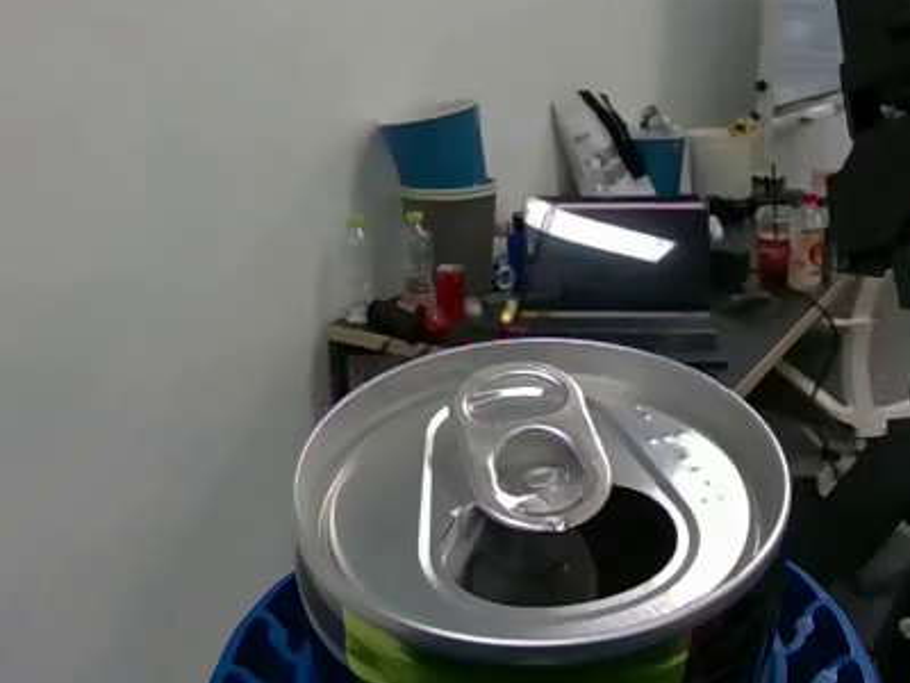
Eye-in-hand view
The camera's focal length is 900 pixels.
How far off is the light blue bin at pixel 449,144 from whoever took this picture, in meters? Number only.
1.731
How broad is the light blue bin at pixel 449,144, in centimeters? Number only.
17.4
